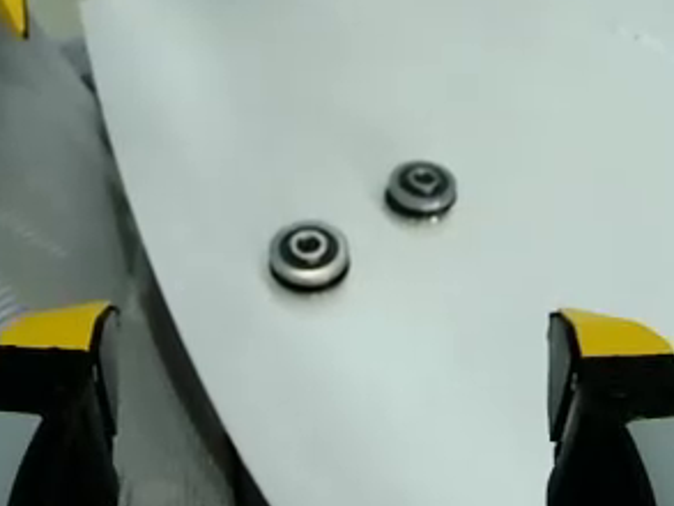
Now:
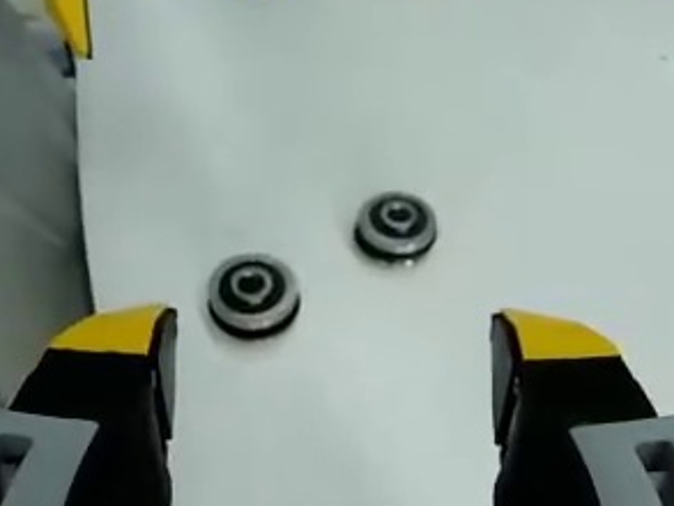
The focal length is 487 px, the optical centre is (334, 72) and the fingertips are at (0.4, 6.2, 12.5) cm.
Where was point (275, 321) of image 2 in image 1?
[332, 276]
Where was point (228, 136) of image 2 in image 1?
[254, 123]
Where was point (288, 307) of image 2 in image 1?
[342, 263]
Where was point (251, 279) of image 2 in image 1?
[308, 240]
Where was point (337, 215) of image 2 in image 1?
[367, 183]
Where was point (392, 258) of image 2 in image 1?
[420, 215]
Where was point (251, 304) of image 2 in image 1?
[310, 262]
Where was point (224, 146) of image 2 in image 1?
[252, 131]
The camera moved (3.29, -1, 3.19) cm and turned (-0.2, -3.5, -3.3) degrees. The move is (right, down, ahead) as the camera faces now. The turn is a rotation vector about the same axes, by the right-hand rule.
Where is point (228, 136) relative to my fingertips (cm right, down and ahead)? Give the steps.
In image 1: (254, 123)
Lens distortion: small
With the camera's turn undone = (254, 123) rotated by (0.2, 3.5, 3.3) degrees = (282, 117)
Disparity in x = 282 − 228 = 54 px
Pixels from centre = 282 − 334 = -52 px
Depth = (focal length × move right − pixels from centre × move ahead) ÷ disparity = (487 × 3.29 − (-52) × 3.19) ÷ 54 = (1602.23 − (-165.88)) ÷ 54 = 1768.11 ÷ 54 = 32.7 cm
Right of the camera ≈ -7.3 cm
Down from the camera ≈ 4.4 cm
Offset = (right, down, depth) − fingertips = (-7.3, 4.4, 32.7) − (0.4, 6.2, 12.5) = (-7.7, -1.8, 20.2) cm
Would closing now pinch that exact spot? no
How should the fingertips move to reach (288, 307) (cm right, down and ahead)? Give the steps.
In image 1: (342, 263)
Lens distortion: significant, but it mostly cancels in the depth
With the camera's turn undone = (342, 263) rotated by (0.2, 3.5, 3.3) degrees = (361, 262)
Disparity in x = 361 − 288 = 73 px
Pixels from centre = 361 − 334 = 27 px
Depth = (focal length × move right − pixels from centre × move ahead) ÷ disparity = (487 × 3.29 − 27 × 3.19) ÷ 73 = (1602.23 − 86.13) ÷ 73 = 1516.1 ÷ 73 = 20.8 cm
Right of the camera ≈ -2.1 cm
Down from the camera ≈ 11.0 cm
Offset = (right, down, depth) − fingertips = (-2.1, 11.0, 20.8) − (0.4, 6.2, 12.5) = (-2.5, 4.8, 8.3) cm
Would closing now pinch that exact spot? no
